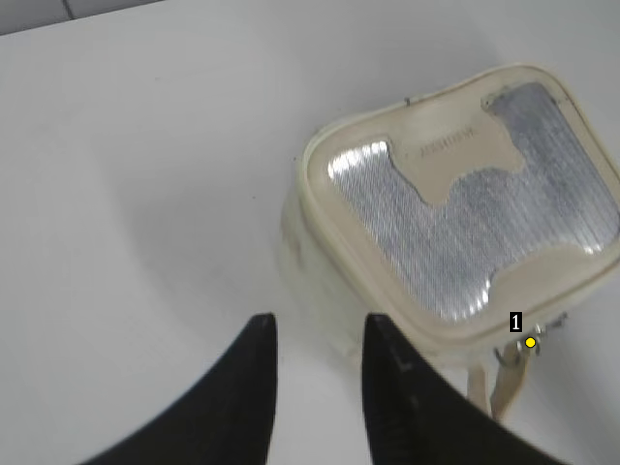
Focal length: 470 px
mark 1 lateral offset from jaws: right by 16.0 cm
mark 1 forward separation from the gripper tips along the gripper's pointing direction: 20.4 cm
